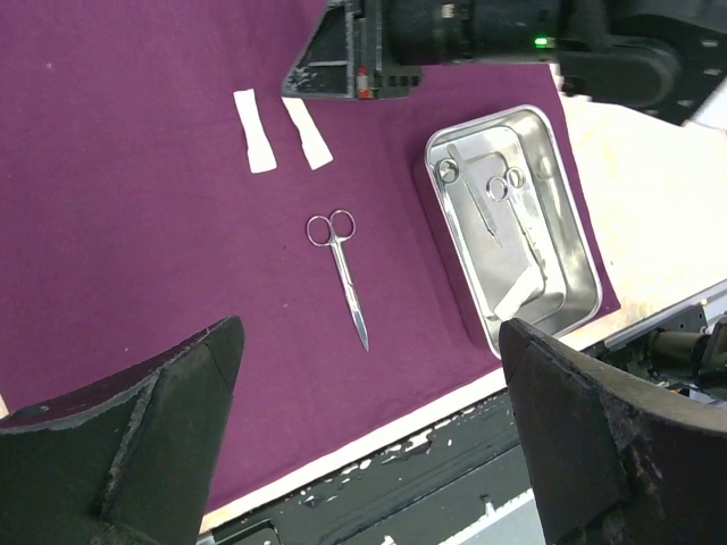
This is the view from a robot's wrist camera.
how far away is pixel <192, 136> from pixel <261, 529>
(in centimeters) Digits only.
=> 35.1
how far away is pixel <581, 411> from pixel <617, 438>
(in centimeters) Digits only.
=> 1.3
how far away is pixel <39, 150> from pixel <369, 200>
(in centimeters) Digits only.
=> 27.7
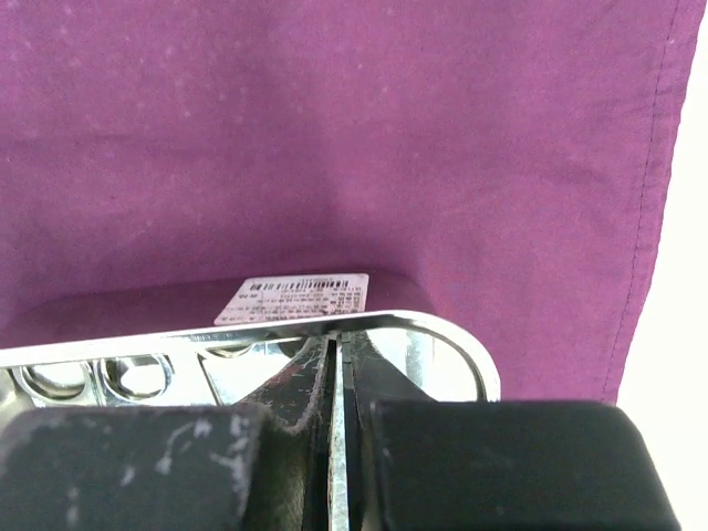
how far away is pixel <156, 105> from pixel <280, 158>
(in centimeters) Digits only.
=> 3.7
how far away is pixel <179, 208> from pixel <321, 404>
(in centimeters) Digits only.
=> 8.2
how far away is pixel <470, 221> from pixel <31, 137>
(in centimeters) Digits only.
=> 13.1
